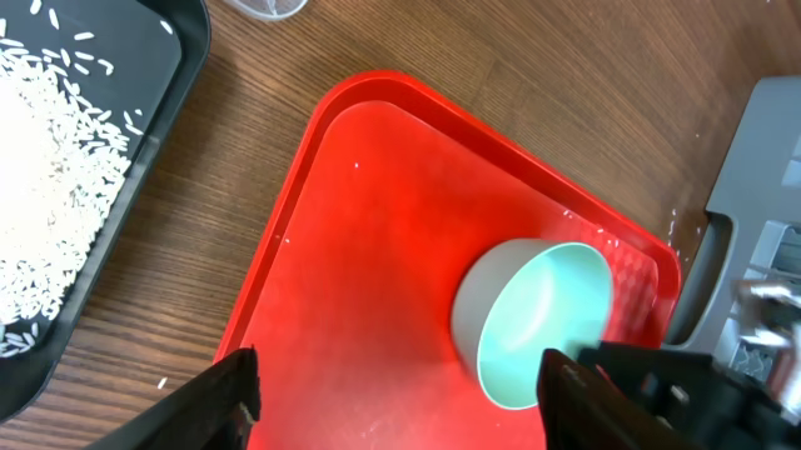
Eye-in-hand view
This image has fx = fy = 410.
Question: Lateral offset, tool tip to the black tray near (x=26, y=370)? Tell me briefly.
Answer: 0.155 m left, approximately.

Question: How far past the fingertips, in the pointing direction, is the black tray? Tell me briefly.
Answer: 0.053 m from the fingertips.

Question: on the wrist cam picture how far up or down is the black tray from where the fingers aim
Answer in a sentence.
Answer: Moving 0.055 m down aligns it.

